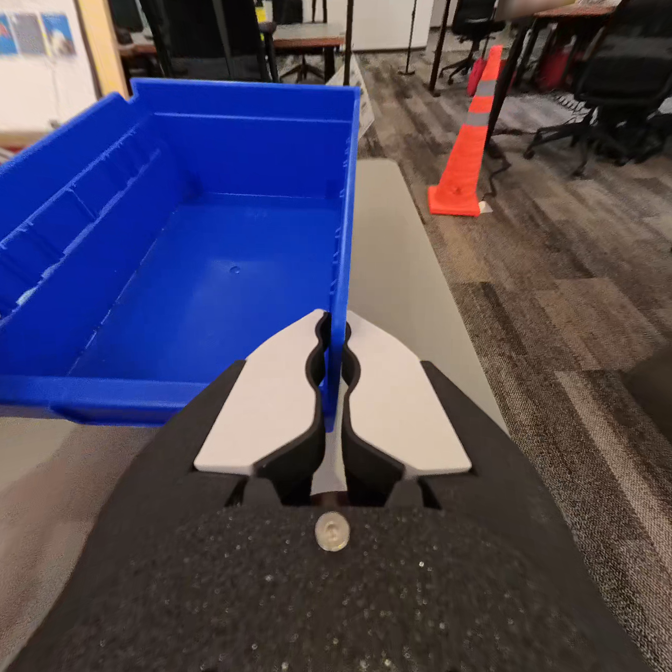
Depth estimate for pixel <594, 394>, please. Tell me briefly.

Roughly 0.980 m.

Pixel <352, 126> — depth? Tell me briefly.

0.210 m or so.

Is pixel <297, 306> nearer to the point the photo was taken from than pixel <46, 108>?

yes

Depth of pixel <418, 395> from the viewer? Tell me briefly.

About 0.082 m.

